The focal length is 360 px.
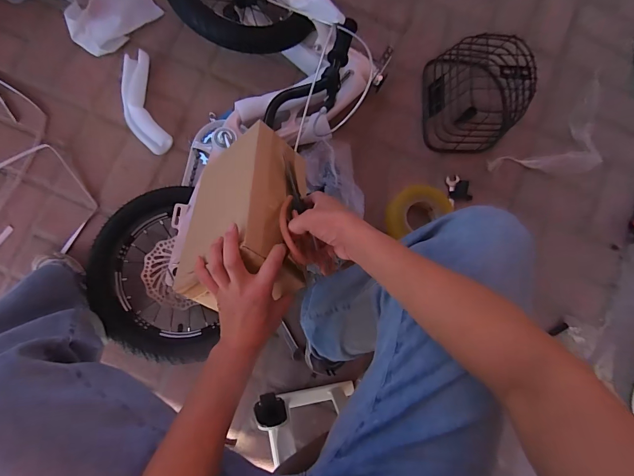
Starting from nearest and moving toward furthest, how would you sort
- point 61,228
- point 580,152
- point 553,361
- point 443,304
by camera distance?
point 553,361
point 443,304
point 61,228
point 580,152

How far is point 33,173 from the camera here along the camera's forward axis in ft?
2.484

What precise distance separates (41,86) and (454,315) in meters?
0.964

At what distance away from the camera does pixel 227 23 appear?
74.5 cm

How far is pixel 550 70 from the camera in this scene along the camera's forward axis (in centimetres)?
91.9

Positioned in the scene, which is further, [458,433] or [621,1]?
[621,1]

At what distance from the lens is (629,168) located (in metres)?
0.909

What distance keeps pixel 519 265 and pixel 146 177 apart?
2.414 ft

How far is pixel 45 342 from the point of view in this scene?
36.0 cm

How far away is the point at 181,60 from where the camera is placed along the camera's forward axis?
827 mm

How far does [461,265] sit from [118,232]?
598 millimetres

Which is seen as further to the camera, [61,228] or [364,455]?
[61,228]

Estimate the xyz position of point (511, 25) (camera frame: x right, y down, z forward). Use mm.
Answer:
(484, -531, 926)

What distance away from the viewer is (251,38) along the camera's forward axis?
780 millimetres

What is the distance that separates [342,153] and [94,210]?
56.9 cm

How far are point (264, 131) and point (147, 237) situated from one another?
32.8cm

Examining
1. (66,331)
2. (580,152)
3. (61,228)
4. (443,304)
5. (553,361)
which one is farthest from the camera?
(580,152)

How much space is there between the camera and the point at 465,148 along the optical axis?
2.854ft

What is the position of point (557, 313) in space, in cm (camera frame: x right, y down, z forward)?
(56.8, 17.9, 87.0)

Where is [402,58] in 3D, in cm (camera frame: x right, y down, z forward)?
(19.9, -42.1, 85.6)

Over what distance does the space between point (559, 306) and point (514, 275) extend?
0.634 metres

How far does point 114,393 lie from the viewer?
1.264ft

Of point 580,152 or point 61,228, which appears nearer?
point 61,228
